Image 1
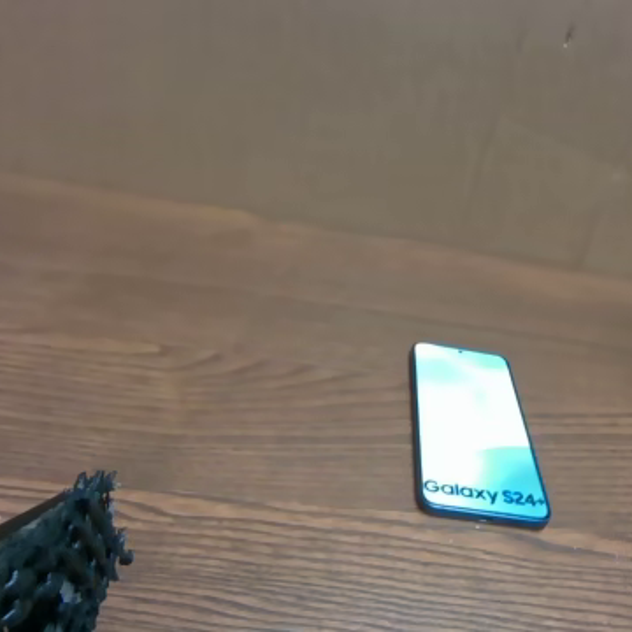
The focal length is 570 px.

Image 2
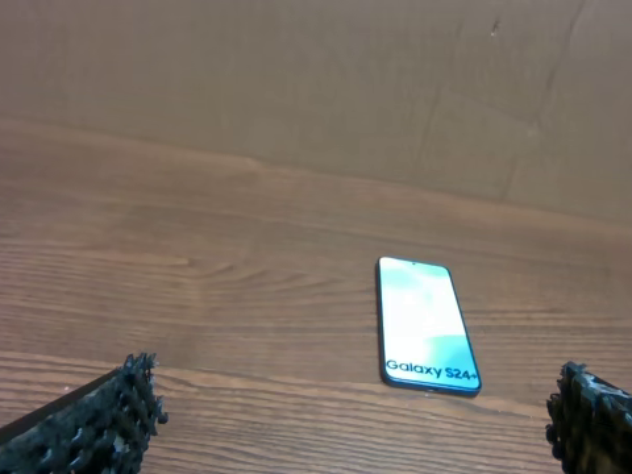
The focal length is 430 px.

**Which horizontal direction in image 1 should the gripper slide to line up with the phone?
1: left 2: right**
2

